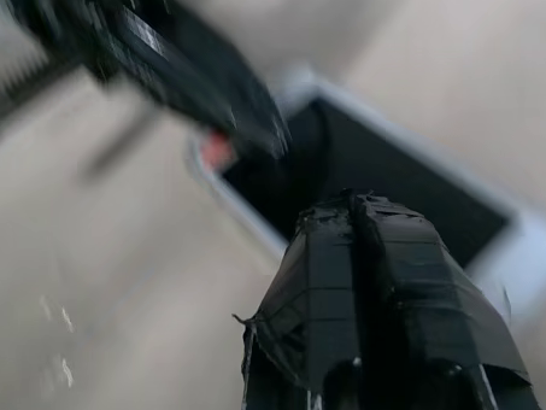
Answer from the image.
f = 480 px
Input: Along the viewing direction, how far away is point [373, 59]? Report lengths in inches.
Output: 7.0
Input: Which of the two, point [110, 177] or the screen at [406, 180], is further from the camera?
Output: point [110, 177]
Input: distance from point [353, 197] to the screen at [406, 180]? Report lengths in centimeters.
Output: 6.1
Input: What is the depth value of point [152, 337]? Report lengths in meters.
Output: 0.144
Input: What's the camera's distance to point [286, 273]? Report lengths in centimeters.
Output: 7.3
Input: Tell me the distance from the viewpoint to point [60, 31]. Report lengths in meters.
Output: 0.155
